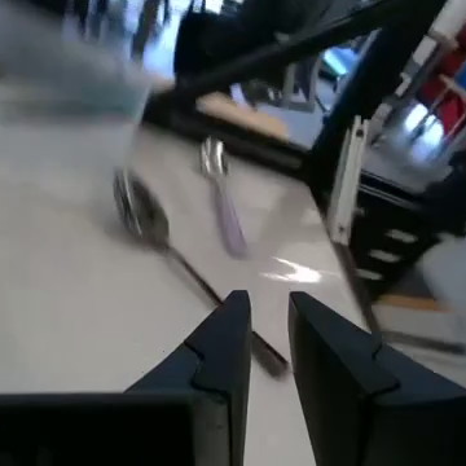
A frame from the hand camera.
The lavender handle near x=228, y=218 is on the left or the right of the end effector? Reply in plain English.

The lavender handle near x=228, y=218 lies to the gripper's left.

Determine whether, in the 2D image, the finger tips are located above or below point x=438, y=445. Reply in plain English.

In the 2D image, the finger tips are above point x=438, y=445.

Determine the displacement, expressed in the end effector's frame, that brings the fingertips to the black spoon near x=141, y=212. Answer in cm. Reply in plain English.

The fingertips will meet the black spoon near x=141, y=212 after a gripper-frame move of 7.9 cm left, 3.7 cm down and 21.4 cm forward.

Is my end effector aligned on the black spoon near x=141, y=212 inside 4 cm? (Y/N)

N

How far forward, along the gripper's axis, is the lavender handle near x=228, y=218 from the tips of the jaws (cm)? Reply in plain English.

The gripper's remaining advance to be level with the lavender handle near x=228, y=218 is 30.1 cm.

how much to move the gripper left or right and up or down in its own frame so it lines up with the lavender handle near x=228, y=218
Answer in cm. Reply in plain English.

In the gripper frame, pointing the fingers straight at the lavender handle near x=228, y=218 calls for a shift of 1.3 cm left and 6.9 cm down.

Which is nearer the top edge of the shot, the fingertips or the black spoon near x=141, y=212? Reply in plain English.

The black spoon near x=141, y=212 is nearer the top of the shot than the fingertips.

